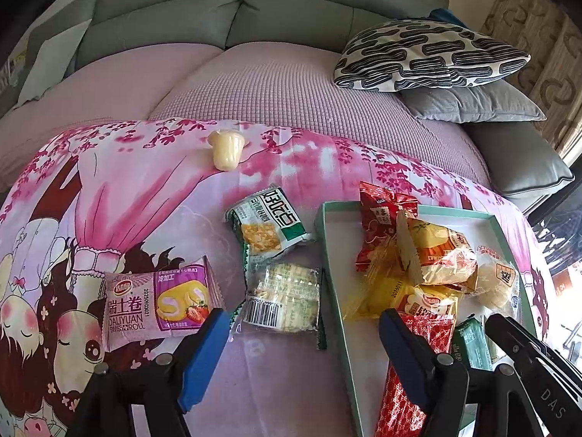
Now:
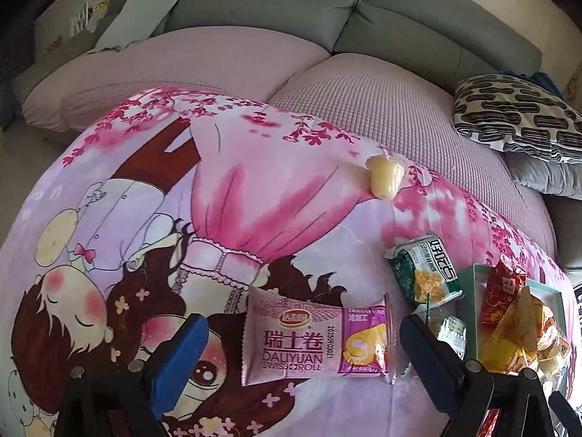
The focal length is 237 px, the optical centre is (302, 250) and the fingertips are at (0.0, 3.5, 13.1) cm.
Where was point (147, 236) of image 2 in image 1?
[51, 256]
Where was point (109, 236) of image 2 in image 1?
[31, 264]
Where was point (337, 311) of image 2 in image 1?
[150, 276]
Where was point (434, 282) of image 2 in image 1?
[265, 232]
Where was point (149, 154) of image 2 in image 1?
[50, 194]
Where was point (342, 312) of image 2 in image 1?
[153, 275]
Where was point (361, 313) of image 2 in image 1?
[168, 273]
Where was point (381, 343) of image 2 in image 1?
[191, 298]
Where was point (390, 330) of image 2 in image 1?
[212, 286]
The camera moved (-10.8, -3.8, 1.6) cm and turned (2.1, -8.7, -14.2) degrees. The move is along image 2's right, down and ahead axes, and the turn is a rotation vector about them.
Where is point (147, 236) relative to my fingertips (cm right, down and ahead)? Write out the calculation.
In image 1: (51, 256)
Lens distortion: too large to triangulate
Estimated depth ~ 16.1 cm
Right of the camera ~ -12.5 cm
Down from the camera ~ -1.1 cm
Offset = (right, down, depth) - fingertips = (-12.5, -1.1, 16.1) - (0.0, 3.5, 13.1) = (-12.5, -4.6, 3.0) cm
Is that point where the fingertips would close? no
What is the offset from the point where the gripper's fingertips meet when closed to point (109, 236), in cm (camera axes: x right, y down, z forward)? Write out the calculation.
In image 1: (31, 264)
Lens distortion: too large to triangulate
Estimated depth ~ 15.0 cm
Right of the camera ~ -16.2 cm
Down from the camera ~ -1.1 cm
Offset = (right, down, depth) - fingertips = (-16.2, -1.1, 15.0) - (0.0, 3.5, 13.1) = (-16.2, -4.6, 1.9) cm
Is that point where the fingertips would close? no
